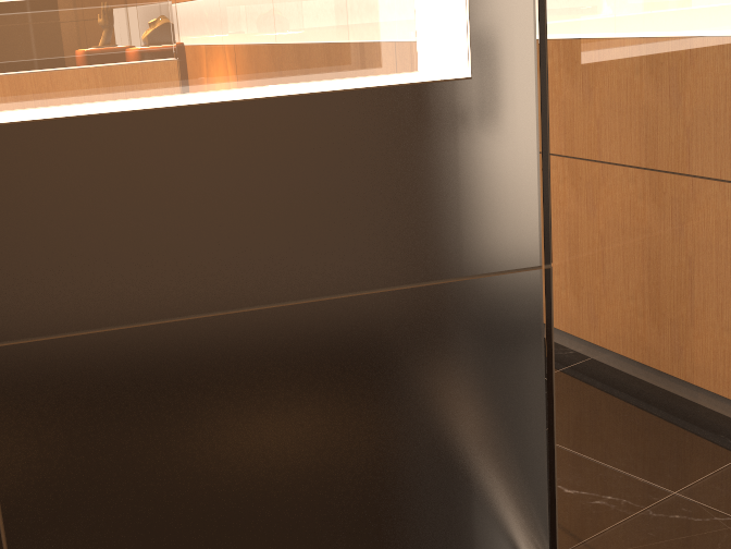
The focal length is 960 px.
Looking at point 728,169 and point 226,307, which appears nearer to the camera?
point 728,169

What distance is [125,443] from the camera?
7.89 feet

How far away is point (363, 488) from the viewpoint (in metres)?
2.62

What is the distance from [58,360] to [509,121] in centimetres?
128

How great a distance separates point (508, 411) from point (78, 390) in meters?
1.15

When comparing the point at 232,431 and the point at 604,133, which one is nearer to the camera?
the point at 604,133

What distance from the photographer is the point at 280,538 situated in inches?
102

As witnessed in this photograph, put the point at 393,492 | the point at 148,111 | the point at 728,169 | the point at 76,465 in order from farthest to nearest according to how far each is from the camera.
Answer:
the point at 393,492 → the point at 76,465 → the point at 148,111 → the point at 728,169

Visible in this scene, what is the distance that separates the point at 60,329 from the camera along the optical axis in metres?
2.29

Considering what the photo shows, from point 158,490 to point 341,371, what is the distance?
556 millimetres

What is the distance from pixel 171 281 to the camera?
2.34 meters

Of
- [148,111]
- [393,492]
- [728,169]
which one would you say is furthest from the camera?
[393,492]

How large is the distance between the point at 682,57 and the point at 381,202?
786mm

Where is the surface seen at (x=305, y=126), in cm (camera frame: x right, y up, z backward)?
(-15, 36, -234)

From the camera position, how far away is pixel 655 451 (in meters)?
2.34

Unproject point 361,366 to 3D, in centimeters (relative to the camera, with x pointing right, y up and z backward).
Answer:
(-1, -24, -254)

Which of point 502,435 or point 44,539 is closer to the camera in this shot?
point 44,539

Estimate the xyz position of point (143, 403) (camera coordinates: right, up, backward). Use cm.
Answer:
(-56, -32, -239)

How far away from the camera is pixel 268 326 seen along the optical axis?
2.44 m

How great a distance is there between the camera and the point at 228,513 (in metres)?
2.53

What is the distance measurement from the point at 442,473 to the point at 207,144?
1.11 meters

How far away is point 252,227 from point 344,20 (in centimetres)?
55

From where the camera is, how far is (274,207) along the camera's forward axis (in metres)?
2.37
